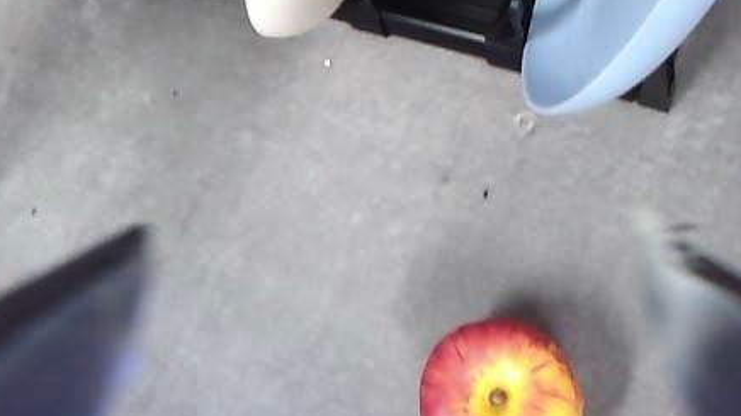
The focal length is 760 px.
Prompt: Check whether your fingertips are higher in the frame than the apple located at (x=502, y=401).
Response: yes

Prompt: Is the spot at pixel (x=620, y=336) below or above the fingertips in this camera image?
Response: below

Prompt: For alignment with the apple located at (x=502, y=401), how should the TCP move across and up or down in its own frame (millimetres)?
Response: 43 millimetres right; 164 millimetres down

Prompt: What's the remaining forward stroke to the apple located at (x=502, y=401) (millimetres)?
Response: 140 millimetres

